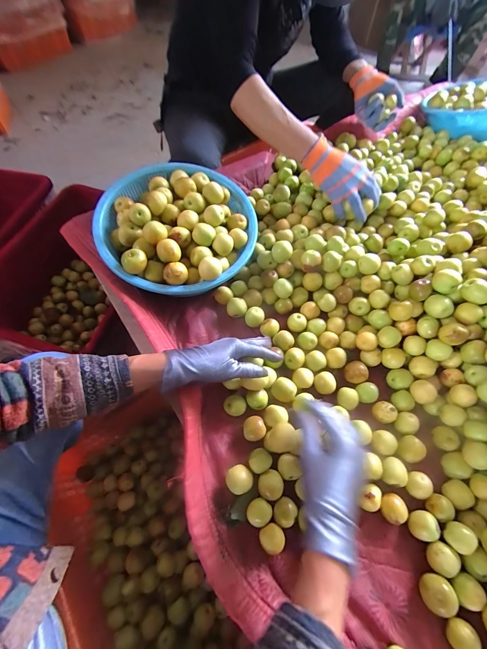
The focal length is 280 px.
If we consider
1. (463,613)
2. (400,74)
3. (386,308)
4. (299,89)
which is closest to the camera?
(463,613)

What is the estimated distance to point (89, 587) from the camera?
0.440 m

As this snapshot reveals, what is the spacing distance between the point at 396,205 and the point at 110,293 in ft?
1.973

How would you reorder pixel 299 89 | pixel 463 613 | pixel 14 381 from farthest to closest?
pixel 299 89 > pixel 463 613 > pixel 14 381

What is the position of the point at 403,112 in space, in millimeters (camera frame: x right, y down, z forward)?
(458, -610, 794)

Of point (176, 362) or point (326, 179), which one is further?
point (326, 179)

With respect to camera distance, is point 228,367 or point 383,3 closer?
point 228,367

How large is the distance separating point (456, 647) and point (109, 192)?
2.502 feet

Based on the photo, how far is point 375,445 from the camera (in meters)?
0.397

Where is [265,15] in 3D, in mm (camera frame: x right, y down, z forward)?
(47, -651, 582)

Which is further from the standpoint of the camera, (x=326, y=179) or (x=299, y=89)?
(x=299, y=89)

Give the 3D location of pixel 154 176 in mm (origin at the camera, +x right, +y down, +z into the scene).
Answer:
(-167, -280, 521)

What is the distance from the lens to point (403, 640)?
0.311 metres

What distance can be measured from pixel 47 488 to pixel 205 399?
0.248 meters

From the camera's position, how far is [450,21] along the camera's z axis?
1379mm

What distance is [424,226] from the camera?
55.6 cm

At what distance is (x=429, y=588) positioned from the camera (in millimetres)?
316

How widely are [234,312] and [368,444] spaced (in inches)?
11.43

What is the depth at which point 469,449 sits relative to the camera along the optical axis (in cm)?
37.5

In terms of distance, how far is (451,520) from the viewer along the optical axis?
0.349 m

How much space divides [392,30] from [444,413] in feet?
7.306

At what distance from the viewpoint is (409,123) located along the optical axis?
0.746 m

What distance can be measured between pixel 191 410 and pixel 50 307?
26.01 inches
